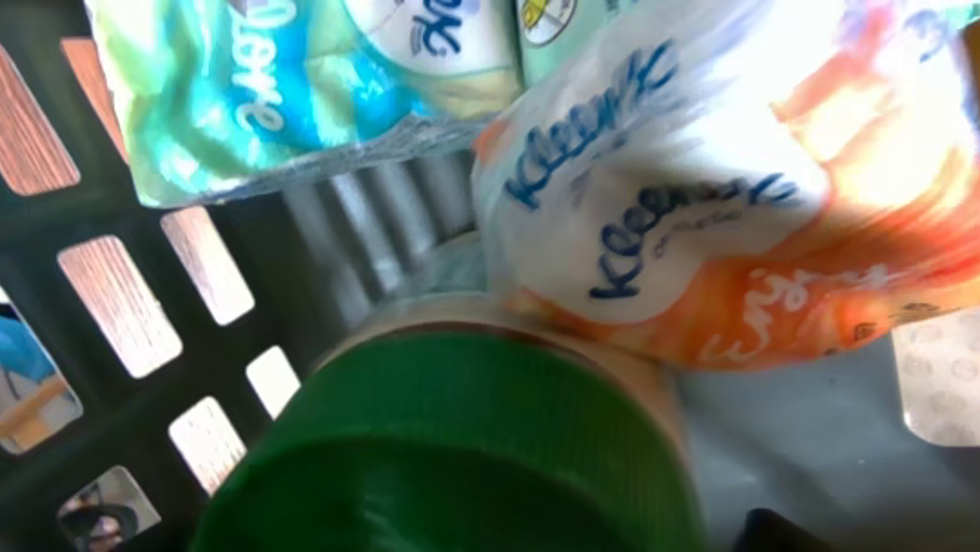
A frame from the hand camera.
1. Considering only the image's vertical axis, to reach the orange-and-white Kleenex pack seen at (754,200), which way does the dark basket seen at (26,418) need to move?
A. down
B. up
B
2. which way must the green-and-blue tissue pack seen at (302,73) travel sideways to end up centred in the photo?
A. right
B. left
A
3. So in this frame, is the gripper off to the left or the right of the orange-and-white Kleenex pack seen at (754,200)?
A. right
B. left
B
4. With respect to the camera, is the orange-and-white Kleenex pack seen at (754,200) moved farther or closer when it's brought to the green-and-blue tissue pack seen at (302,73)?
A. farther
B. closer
A
